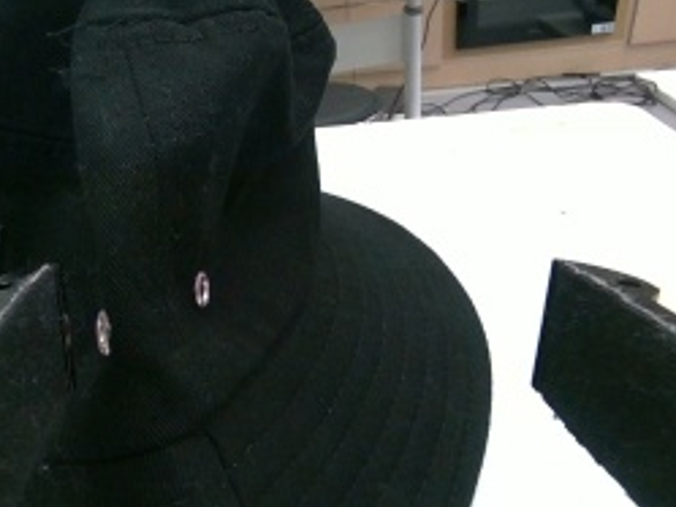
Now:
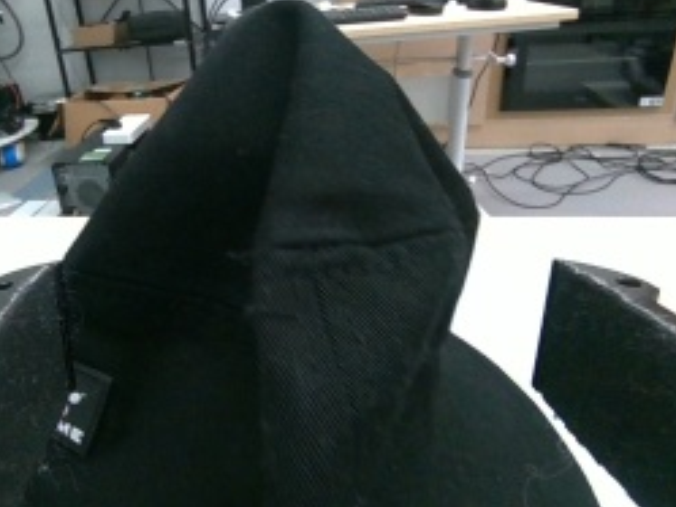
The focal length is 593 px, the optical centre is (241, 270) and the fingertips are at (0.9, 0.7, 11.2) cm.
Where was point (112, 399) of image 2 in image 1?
[5, 248]
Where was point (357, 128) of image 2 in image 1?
out of view
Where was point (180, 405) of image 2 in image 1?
[64, 240]
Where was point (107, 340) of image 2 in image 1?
out of view
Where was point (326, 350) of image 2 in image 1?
[132, 101]
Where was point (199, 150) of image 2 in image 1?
out of view
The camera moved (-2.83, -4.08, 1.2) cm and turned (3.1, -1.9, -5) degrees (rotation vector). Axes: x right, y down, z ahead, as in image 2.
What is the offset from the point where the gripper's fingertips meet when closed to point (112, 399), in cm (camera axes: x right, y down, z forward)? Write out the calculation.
Same point in image 1: (5, 248)
Lens distortion: small
Corrected for the turn = (5, 248) rotated by (-3.1, 1.9, 5) degrees = (29, 261)
Parallax in y = 261 - 399 = -138 px
Pixels from centre = 261 - 270 = -9 px
Depth = (focal length * move down - pixels from centre * move ahead) / parallax = (593 * (-4.08) - (-9) * 1.2) / (-138) = (-2419.44 - (-10.8)) / (-138) = -2408.64 / (-138) = 17.5 cm
Right of the camera = (x - centre x) * depth / focal length = (112 - 241) * 17.5 / 593 = -3.8 cm
Down from the camera = (y - centre y) * depth / focal length = (399 - 270) * 17.5 / 593 = 3.8 cm
From the fingertips = (right, down, depth) - fingertips = (-3.8, 3.8, 17.5) - (0.9, 0.7, 11.2) = (-4.7, 3.1, 6.3) cm
Between the fingers? no
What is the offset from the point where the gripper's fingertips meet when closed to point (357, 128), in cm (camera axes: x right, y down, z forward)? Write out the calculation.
Same point in image 1: out of view, so can't triangulate
Depth by eye: about 12.3 cm
Right of the camera = (x - centre x) * depth / focal length = (357 - 241) * 12.3 / 593 = 2.4 cm
Down from the camera = (y - centre y) * depth / focal length = (128 - 270) * 12.3 / 593 = -2.9 cm
From the fingertips = (right, down, depth) - fingertips = (2.4, -2.9, 12.3) - (0.9, 0.7, 11.2) = (1.5, -3.6, 1.1) cm
Between the fingers? no
